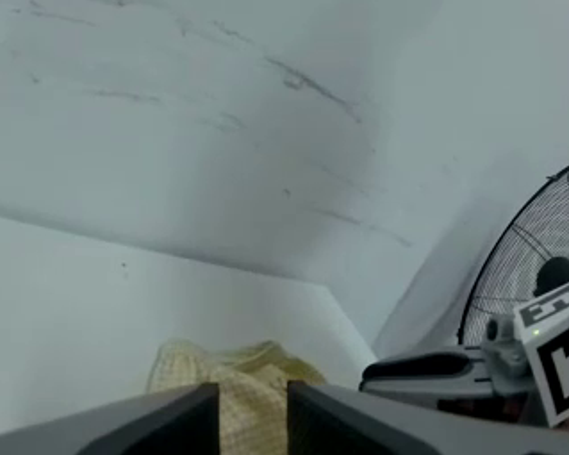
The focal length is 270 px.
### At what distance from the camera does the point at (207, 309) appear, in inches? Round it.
It's about 12 in away.

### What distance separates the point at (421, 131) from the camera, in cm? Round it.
It's about 46 cm away.

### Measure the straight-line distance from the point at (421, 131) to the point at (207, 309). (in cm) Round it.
Roughly 46 cm.

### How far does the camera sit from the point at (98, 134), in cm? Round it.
27 cm.

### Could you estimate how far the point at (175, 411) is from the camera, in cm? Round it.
Estimated at 6 cm.

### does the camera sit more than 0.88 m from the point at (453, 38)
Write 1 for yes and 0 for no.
0

